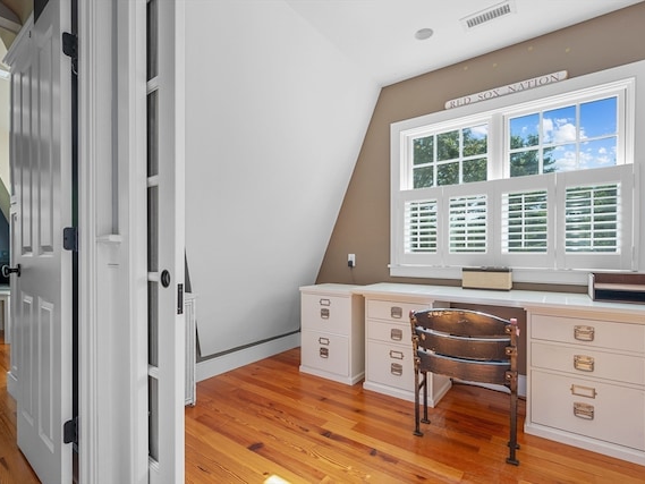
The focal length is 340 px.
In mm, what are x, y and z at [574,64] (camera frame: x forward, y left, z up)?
(2392, -1720, 1219)

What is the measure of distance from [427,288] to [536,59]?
185 cm

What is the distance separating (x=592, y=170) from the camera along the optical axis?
2.32 meters

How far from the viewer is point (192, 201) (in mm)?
2284

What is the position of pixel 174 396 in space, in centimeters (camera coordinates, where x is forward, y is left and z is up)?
(113, 50, -52)

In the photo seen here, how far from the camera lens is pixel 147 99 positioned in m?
1.23

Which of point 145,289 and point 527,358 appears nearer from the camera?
point 145,289

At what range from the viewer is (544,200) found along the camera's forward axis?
8.14 ft

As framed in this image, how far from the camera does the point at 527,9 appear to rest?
2186mm

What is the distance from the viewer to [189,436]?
1996 millimetres

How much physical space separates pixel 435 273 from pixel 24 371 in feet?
9.22

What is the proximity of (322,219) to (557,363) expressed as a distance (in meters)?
2.19

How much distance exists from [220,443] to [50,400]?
913 mm

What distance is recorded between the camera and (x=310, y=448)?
1890mm

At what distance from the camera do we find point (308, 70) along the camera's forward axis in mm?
2424

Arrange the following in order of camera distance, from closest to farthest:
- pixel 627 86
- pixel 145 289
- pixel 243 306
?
1. pixel 145 289
2. pixel 627 86
3. pixel 243 306

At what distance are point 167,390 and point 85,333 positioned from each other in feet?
1.36

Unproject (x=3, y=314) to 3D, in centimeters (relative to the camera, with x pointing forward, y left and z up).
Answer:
(422, 408, -93)

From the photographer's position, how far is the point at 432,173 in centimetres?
302

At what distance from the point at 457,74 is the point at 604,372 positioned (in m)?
2.31

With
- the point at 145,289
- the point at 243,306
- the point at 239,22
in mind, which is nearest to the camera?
the point at 145,289

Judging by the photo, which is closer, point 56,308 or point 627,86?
point 56,308
